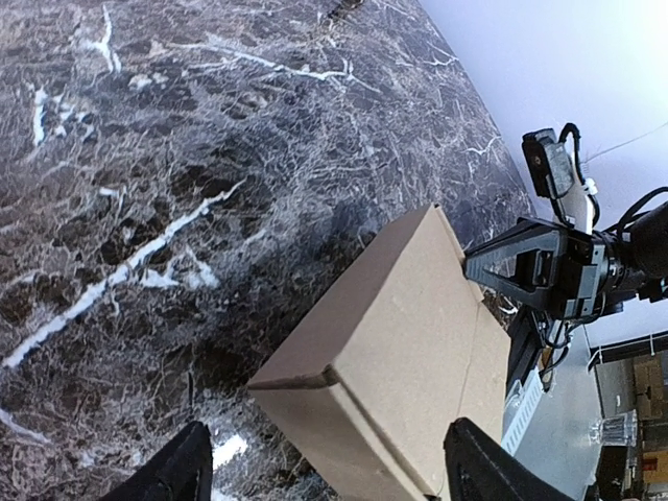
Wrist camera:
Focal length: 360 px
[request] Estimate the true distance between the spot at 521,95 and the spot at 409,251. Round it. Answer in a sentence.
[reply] They're about 62 cm apart.
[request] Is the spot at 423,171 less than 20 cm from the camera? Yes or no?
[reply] No
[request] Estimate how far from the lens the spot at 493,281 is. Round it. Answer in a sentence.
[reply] That's 25 cm.
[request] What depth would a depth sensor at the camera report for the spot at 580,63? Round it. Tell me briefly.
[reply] About 49 cm from the camera.
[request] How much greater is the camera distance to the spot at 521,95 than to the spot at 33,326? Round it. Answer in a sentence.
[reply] It's 47 cm farther away.
